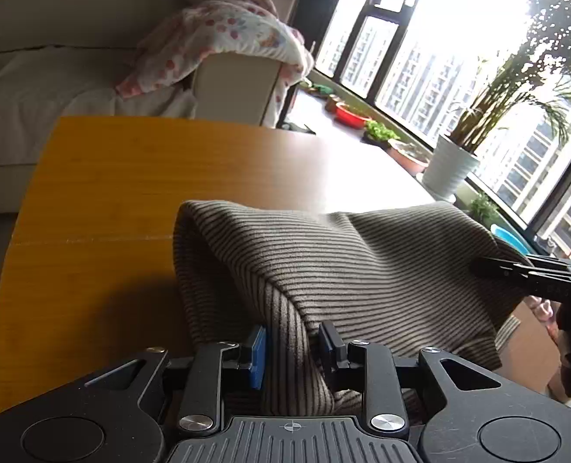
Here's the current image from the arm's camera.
the surface at (301, 86) z distance from camera: 3.40 m.
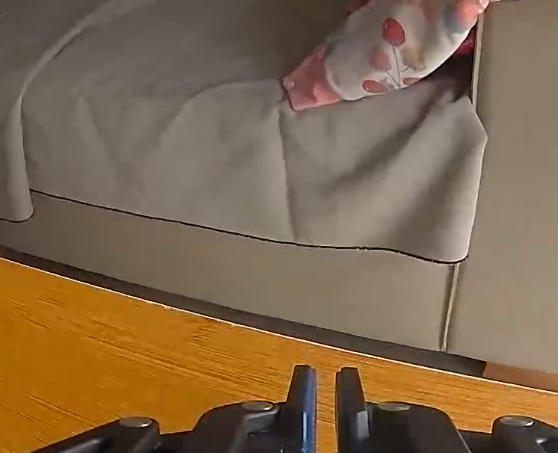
the surface at (417, 273) z distance from camera: 0.66 m.
